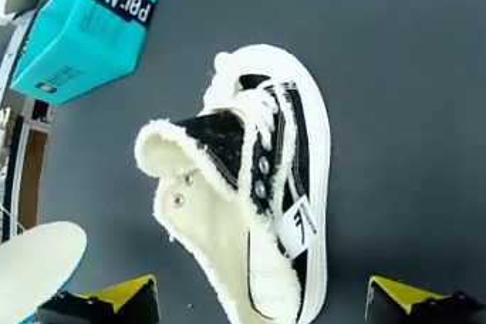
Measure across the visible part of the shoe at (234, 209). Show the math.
Real span: about 14.5 cm
Opposite edges: (183, 246), (330, 142)
Apparent span = sqrt((330 - 183)^2 + (246 - 142)^2) = 180 px
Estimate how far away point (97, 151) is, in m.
0.455
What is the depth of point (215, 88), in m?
0.227
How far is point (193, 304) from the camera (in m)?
0.299
